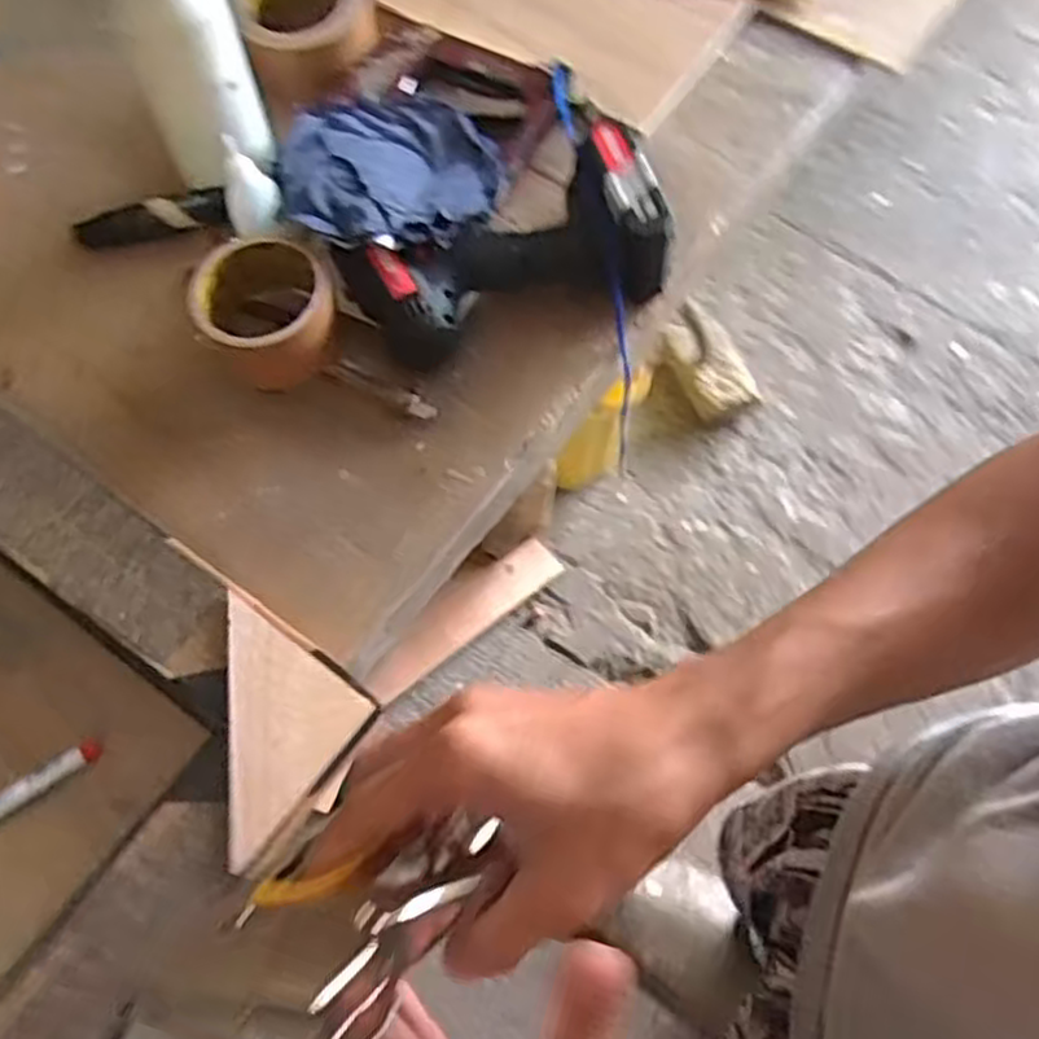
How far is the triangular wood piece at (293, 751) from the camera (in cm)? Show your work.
Endpoints: (237, 593), (237, 876)
Actual size ≈ 15.4 cm
Size in pixels = 876 - 593 = 283 px
Focal length ≈ 940 px
Depth = focal length · actual size / size in pixels = 940 · 15.4 / 283 = 51.2 cm
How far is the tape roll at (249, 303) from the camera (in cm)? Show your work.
Endpoints: (261, 235), (261, 390)
Actual size ≈ 10.2 cm
Size in pixels = 390 - 235 = 155 px
Depth = focal length · actual size / size in pixels = 940 · 10.2 / 155 = 61.9 cm
